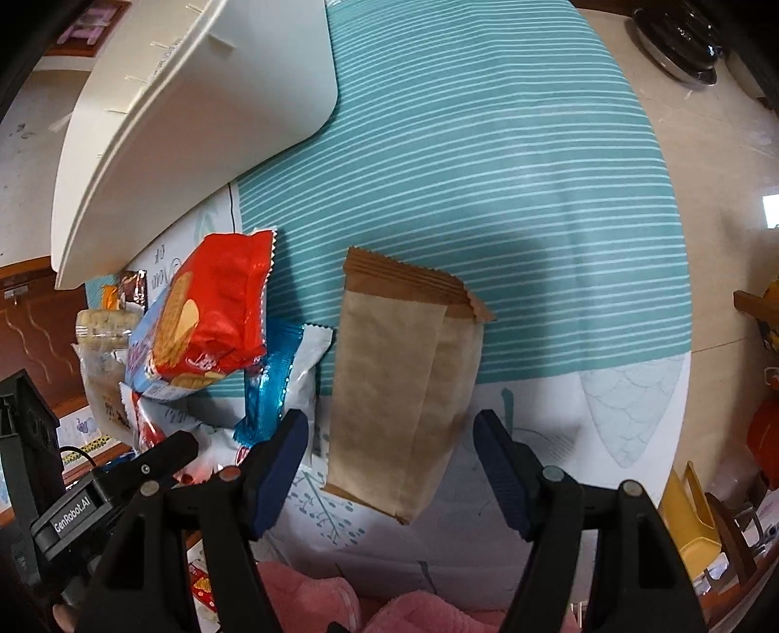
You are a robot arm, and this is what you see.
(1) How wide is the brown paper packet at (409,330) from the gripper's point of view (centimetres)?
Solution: 5.8 centimetres
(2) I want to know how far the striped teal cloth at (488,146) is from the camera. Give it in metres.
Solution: 0.097 metres
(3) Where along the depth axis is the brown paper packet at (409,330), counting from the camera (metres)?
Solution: 0.113 metres
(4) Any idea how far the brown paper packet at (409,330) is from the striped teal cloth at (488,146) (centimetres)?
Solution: 8.1 centimetres
